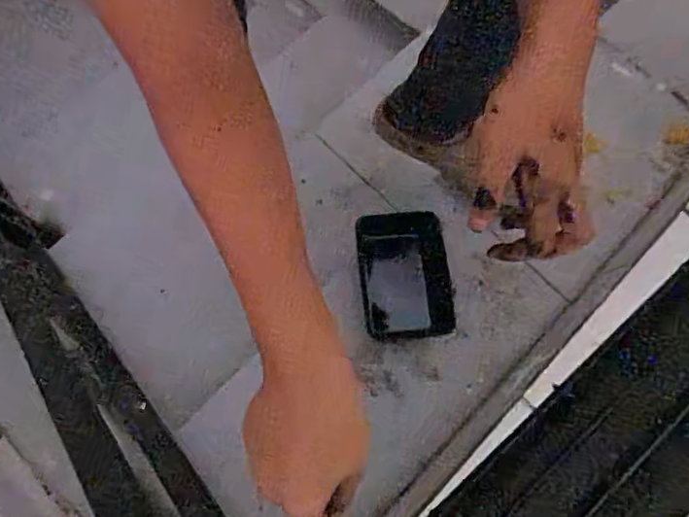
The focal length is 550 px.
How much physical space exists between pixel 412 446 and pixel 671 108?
2.253 ft

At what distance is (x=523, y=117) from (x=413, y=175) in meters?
0.681

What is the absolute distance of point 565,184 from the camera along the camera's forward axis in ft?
1.231

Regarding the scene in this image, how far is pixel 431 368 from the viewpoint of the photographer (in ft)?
2.554

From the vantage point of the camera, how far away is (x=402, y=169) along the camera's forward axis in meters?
1.044

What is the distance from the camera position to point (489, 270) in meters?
0.808

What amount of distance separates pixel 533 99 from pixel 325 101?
740 mm

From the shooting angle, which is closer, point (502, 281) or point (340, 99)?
point (502, 281)

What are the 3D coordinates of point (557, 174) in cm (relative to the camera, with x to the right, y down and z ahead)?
(13.8, -5.5, 36.8)

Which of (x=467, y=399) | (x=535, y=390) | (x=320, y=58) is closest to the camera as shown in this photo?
(x=535, y=390)

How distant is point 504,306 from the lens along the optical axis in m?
0.802

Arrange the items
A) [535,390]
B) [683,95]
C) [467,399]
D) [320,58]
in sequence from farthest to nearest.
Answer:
[320,58], [683,95], [467,399], [535,390]

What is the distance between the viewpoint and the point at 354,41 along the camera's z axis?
3.434 ft

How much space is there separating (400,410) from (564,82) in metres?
0.521

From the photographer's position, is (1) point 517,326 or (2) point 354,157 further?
(2) point 354,157

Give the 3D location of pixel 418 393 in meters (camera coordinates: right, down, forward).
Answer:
(0.101, 0.186, 0.771)

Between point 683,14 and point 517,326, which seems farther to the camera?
point 683,14

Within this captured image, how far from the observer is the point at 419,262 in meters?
0.796

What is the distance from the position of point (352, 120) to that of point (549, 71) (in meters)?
0.735

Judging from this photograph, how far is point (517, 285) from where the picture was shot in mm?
805

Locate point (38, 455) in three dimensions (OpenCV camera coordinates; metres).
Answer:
(-0.338, 0.217, 0.592)

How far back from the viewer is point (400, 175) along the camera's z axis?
1.045 m

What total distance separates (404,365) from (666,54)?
2.254ft
